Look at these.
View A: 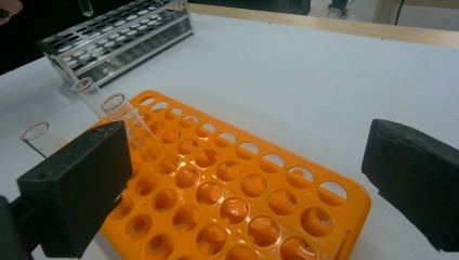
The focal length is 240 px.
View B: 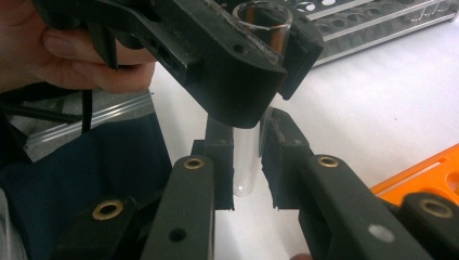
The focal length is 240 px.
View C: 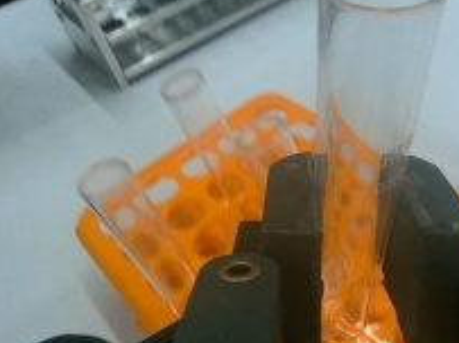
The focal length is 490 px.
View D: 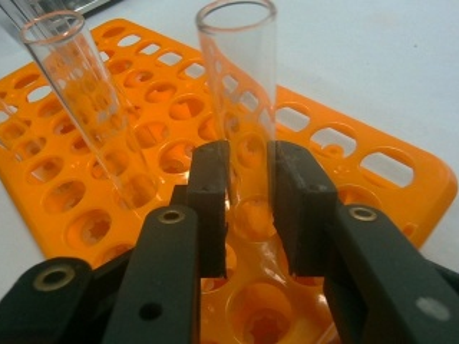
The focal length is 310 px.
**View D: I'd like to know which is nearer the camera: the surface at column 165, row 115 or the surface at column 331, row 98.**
surface at column 165, row 115

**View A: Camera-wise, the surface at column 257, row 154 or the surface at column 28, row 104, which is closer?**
surface at column 257, row 154

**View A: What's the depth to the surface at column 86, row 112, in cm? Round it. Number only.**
34

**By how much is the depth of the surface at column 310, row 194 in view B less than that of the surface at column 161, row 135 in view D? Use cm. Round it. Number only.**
7

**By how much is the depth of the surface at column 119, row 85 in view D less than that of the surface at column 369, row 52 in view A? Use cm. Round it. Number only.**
17

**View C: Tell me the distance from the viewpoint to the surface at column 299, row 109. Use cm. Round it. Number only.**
25

